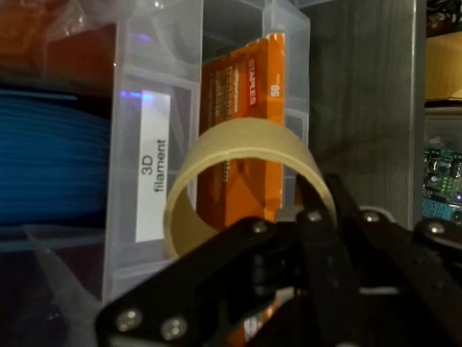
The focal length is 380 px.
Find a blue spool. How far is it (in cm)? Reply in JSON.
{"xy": [8, 155], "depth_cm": 19.0}
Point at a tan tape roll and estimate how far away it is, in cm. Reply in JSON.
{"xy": [252, 137], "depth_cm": 15.2}
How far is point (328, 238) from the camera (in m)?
0.11
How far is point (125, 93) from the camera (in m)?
0.20
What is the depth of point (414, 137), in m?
0.28
